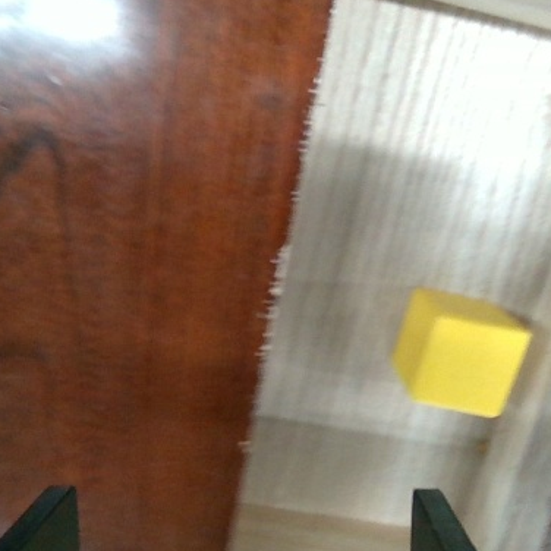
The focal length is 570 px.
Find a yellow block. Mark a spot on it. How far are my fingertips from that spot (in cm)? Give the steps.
Where the fingertips would meet: pixel (244, 518), depth ≈ 16.4 cm
Yellow block: pixel (459, 352), depth ≈ 27.7 cm
Forward = object depth − fingertip depth = 27.7 − 16.4 = 11.3 cm
Right of the fingertips ≈ 9.8 cm
Down from the fingertips ≈ -3.8 cm
Total distance = √(forward² + right² + down²) = √(11.3² + 9.8² + (-3.8)²) = 15.4 cm
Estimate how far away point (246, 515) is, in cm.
35.0
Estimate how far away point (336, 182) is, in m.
0.300
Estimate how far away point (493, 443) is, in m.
0.344
